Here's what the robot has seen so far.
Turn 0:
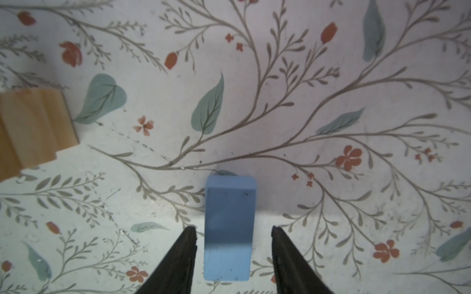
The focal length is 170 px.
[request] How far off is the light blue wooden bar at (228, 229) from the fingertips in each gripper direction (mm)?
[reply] Should be 1 millimetre left, 13 millimetres up and 5 millimetres back.
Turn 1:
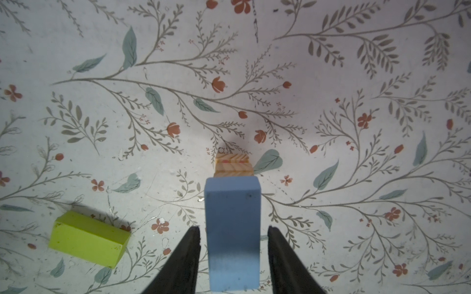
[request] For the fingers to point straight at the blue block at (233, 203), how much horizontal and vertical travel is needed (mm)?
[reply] Move the gripper 1 millimetre right and 26 millimetres up.
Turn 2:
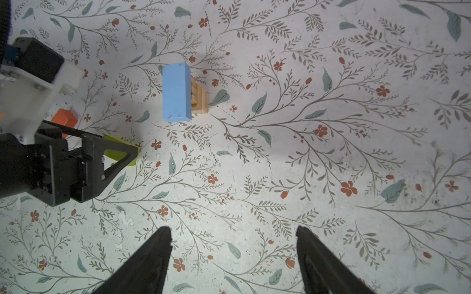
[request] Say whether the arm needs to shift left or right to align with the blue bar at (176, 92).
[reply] I'm going with left.
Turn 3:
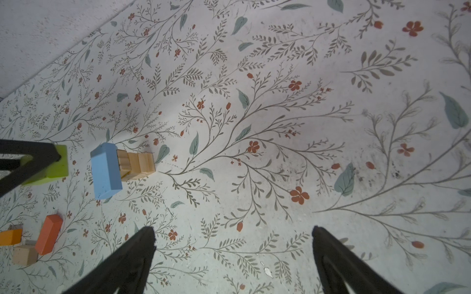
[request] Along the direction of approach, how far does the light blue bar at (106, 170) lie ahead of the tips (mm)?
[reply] 103 millimetres or so.
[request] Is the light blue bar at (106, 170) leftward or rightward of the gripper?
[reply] Left, as far as I can tell.
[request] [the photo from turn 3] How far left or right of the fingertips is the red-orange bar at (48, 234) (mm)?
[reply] Probably 346 millimetres left.
